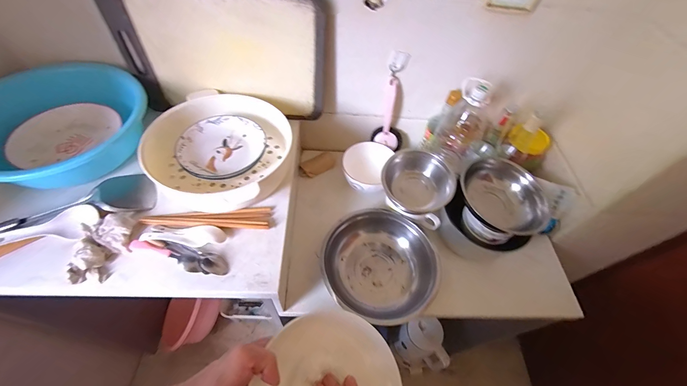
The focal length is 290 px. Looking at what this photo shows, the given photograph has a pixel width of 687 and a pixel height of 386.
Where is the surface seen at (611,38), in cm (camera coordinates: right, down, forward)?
(54.3, -31.2, 58.9)

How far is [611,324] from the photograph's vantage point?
119.2 cm

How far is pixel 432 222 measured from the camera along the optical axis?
0.715m

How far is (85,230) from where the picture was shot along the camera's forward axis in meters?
0.505

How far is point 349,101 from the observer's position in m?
0.758

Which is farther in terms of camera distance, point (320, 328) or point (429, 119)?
point (429, 119)

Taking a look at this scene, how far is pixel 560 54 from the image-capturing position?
658 millimetres

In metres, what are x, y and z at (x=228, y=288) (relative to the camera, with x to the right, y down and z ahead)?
(-0.198, 0.165, 0.504)

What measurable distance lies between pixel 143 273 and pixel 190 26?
1.591 feet

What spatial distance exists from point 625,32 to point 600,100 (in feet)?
0.440

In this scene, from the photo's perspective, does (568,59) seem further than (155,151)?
Yes

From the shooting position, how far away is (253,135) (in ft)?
2.186

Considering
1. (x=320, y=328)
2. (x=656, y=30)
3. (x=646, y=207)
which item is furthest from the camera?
(x=646, y=207)

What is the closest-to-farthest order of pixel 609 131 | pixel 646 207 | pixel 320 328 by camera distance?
1. pixel 320 328
2. pixel 609 131
3. pixel 646 207

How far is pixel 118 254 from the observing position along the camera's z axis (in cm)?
51.0

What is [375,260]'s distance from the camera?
2.339 feet

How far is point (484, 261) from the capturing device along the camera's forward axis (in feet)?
2.381

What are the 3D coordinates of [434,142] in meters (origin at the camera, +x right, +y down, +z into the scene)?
(0.230, -0.128, 0.733)

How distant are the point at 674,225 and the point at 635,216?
0.232ft

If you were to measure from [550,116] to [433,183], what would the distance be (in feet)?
1.265

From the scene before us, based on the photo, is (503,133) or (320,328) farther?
(503,133)

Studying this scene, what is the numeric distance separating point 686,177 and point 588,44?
39.1cm

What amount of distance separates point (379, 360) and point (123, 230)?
1.585ft
